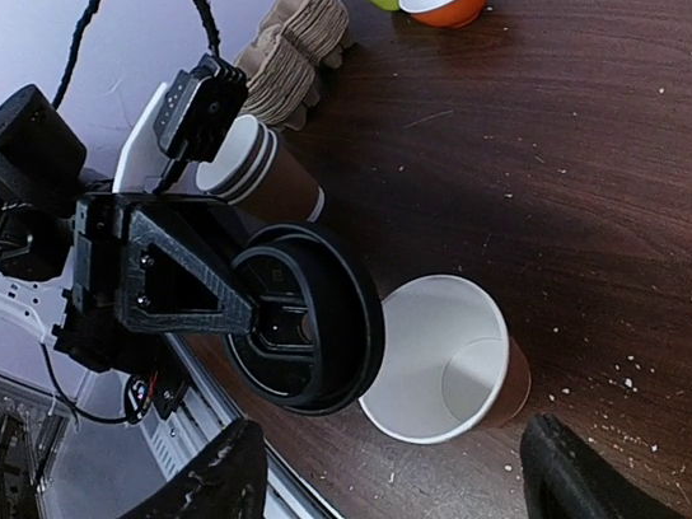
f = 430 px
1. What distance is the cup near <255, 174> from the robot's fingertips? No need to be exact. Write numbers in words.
Thirty-two centimetres
